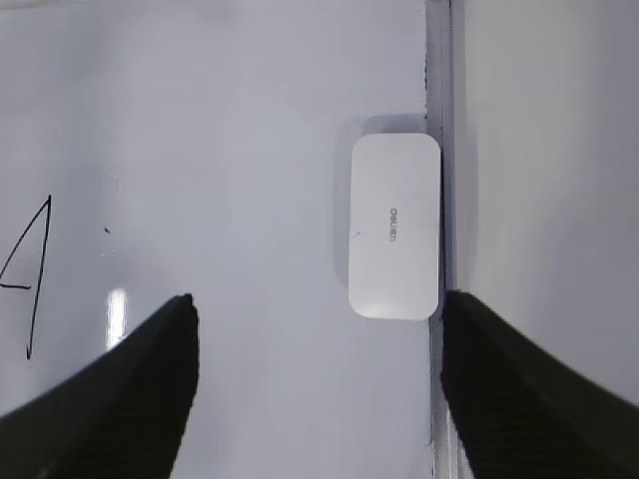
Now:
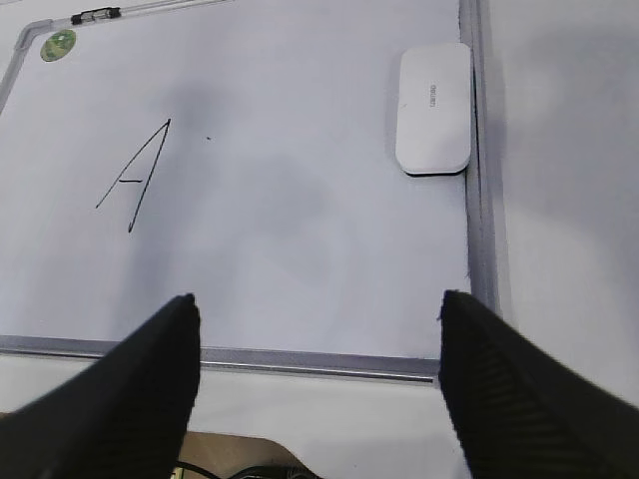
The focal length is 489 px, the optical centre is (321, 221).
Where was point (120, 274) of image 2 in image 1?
hidden
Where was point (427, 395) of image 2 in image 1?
out of view
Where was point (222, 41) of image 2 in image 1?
[102, 70]
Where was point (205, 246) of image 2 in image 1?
hidden
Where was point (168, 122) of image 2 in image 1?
[48, 199]
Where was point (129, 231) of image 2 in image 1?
[28, 357]
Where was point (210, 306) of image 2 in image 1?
hidden
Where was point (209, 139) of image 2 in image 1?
[107, 231]
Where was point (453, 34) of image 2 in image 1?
[419, 97]
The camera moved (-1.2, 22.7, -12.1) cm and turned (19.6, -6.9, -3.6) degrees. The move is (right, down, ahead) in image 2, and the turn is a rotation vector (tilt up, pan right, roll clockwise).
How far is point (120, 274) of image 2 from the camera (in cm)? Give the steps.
Match in image 1: hidden, so can't triangulate
Estimated depth ~ 48.5 cm
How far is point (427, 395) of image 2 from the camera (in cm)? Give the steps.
Match in image 1: out of view, so can't triangulate
Estimated depth ~ 37.6 cm
